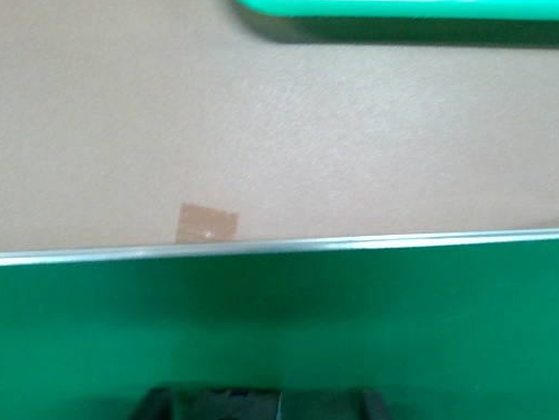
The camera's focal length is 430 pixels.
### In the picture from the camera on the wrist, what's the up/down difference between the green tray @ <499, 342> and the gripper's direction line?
3.0 cm up

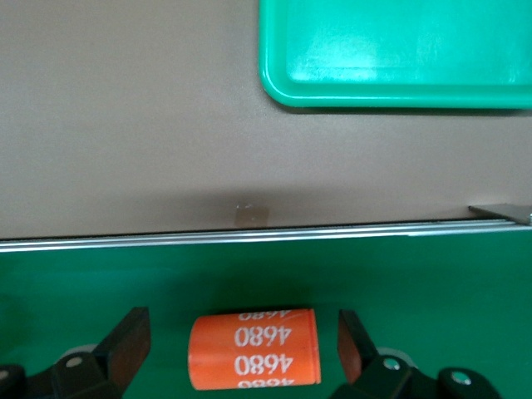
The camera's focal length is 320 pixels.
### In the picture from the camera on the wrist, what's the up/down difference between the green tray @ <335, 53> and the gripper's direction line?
16.8 cm up

